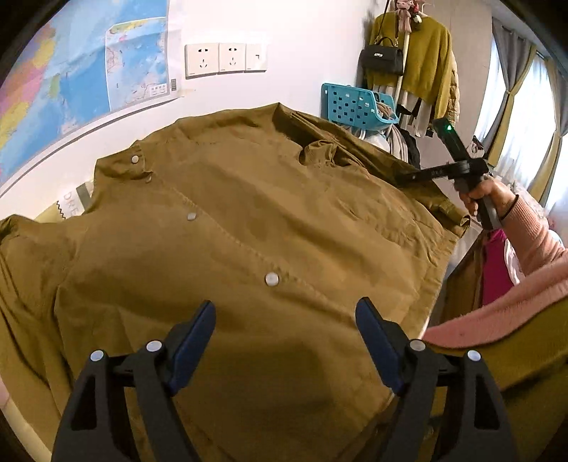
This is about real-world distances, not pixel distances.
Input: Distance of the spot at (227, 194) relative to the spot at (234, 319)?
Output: Around 0.161 m.
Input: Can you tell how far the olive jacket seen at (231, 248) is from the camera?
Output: Around 0.216 m.
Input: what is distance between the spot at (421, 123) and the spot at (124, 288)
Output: Around 1.178 m.
